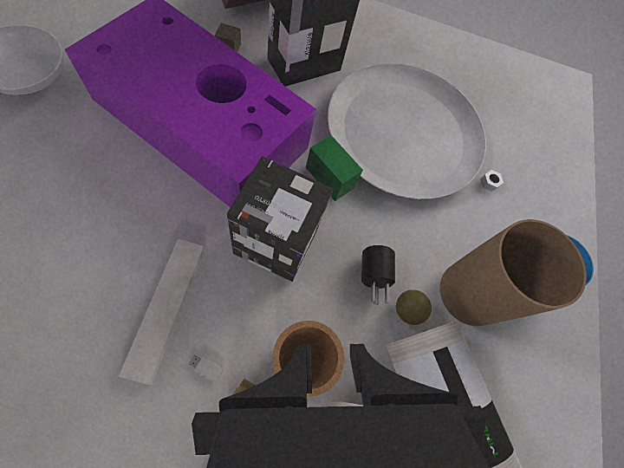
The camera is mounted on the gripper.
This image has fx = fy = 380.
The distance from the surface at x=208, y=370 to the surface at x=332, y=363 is 0.102 m.
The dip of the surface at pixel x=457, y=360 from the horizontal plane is 9°.
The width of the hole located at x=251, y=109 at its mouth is 0.008 m.
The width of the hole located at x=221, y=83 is 0.046 m.
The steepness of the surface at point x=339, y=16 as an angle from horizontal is 90°.
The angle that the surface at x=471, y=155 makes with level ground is 22°.
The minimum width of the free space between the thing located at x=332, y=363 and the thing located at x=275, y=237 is 0.044 m.
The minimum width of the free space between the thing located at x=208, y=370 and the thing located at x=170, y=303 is 0.022 m.
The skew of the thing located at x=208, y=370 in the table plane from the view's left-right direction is 28°.
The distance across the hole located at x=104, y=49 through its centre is 0.013 m.
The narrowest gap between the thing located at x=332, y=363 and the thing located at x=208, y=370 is 0.044 m.
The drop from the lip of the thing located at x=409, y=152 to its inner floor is 0.012 m.
